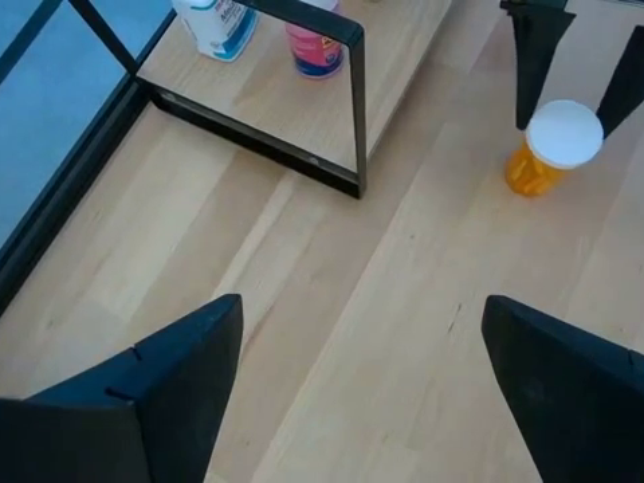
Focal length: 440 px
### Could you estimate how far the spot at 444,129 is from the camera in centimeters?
35.5 centimeters.

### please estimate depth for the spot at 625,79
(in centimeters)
26.9 centimeters.

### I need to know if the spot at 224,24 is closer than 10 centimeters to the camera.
No.

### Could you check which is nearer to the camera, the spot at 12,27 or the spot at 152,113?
The spot at 152,113.

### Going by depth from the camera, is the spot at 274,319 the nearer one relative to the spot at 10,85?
Yes.

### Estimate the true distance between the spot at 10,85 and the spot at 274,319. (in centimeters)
143.1 centimeters.

